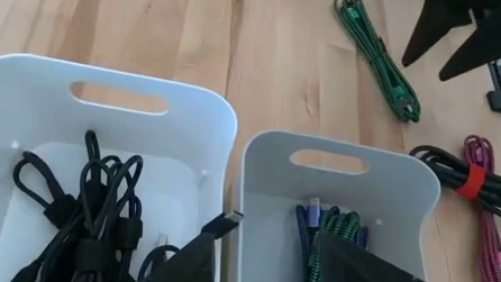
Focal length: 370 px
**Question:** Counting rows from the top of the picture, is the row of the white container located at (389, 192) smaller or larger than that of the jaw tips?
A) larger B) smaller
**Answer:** B)

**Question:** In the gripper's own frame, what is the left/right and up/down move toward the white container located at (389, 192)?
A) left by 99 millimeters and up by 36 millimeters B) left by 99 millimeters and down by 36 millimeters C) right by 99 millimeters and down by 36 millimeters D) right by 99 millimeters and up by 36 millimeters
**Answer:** C)

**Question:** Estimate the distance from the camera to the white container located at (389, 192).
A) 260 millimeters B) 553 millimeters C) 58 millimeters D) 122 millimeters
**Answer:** A)

